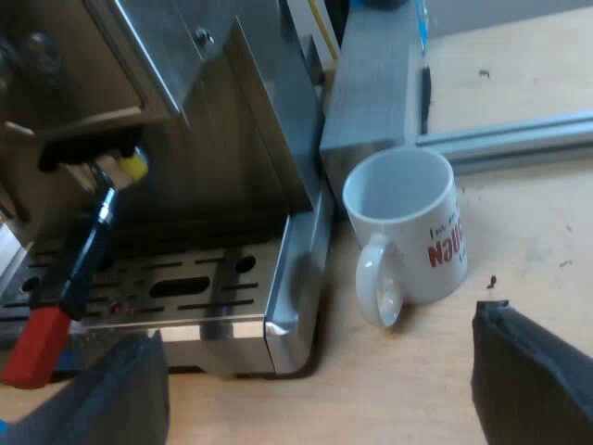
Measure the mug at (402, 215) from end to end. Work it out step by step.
Actual span ≈ 12.2 cm
Edges: (393, 148), (416, 303)
Apparent span = √((416 - 393)² + (303 - 148)²) = 157 px
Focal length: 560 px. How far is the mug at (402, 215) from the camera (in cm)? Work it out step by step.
Distance from the camera = focal length × actual span / apparent span = 560 × 12.2 / 157 = 43.5 cm
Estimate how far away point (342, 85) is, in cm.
56.4
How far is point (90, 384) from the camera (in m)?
0.085
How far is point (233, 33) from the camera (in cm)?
39.5
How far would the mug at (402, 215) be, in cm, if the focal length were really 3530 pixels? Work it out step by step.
Distance from the camera = focal length × actual span / apparent span = 3530 × 12.2 / 157 = 274.3 cm
